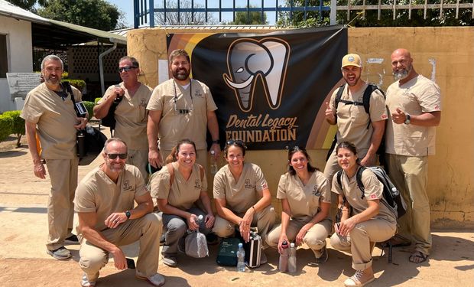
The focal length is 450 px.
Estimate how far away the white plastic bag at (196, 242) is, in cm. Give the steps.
Edge pixels: (197, 229), (197, 258)
True size ≈ 24.4 cm
Size in the image = 258 - 229 = 29 px
Distance from the camera = focal length × true size / size in the image = 450 × 24.4 / 29 = 378.6 cm
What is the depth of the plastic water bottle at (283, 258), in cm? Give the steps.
Edge pixels: (285, 240), (282, 272)
True size ≈ 27.2 cm
Size in the image = √((285 - 282)² + (272 - 240)²) = 32 px
Distance from the camera = focal length × true size / size in the image = 450 × 27.2 / 32 = 382.5 cm
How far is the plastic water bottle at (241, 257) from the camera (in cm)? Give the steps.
Edge pixels: (241, 242), (241, 271)
True size ≈ 25.1 cm
Size in the image = 271 - 242 = 29 px
Distance from the camera = focal length × true size / size in the image = 450 × 25.1 / 29 = 389.5 cm
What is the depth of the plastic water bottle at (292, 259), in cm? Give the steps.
Edge pixels: (292, 242), (292, 273)
True size ≈ 26.2 cm
Size in the image = 273 - 242 = 31 px
Distance from the camera = focal length × true size / size in the image = 450 × 26.2 / 31 = 380.3 cm
